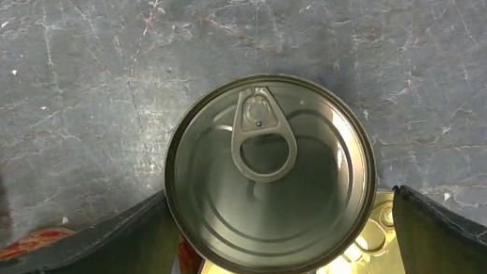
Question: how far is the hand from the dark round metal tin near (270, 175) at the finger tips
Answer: 24 millimeters.

